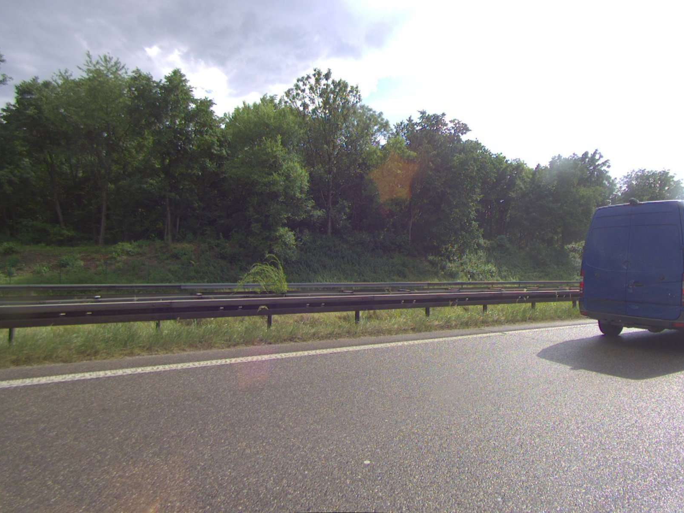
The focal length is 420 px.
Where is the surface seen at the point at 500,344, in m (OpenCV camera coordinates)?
(2.80, 1.49, 7.39)

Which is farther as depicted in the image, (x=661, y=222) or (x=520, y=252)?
(x=520, y=252)

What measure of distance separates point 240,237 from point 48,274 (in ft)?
48.2

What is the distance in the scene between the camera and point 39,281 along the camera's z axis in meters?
23.9

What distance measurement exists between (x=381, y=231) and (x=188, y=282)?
2205 cm

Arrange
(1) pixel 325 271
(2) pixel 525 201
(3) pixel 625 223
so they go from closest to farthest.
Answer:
(3) pixel 625 223 < (1) pixel 325 271 < (2) pixel 525 201

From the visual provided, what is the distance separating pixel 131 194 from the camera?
1542 inches

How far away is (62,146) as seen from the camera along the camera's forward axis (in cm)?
4070

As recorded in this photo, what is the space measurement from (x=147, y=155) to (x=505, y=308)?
31912mm

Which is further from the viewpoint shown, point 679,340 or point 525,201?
point 525,201

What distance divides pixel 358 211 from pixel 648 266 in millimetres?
43579

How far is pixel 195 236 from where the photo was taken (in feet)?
132

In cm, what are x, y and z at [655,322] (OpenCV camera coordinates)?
(512, 103, 686)

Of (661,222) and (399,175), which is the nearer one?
(661,222)

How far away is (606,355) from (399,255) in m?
36.3

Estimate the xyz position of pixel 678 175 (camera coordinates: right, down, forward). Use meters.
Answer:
(57.91, -13.35, 72.33)

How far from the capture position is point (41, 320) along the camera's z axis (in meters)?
6.06

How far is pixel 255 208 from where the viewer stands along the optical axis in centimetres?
3989

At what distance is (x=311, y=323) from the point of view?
8177 mm

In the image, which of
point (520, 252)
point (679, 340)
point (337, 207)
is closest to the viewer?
point (679, 340)

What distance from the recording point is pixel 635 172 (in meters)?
68.9

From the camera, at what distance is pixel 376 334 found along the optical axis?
8282 millimetres

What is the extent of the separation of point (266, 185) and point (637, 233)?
27.4 m
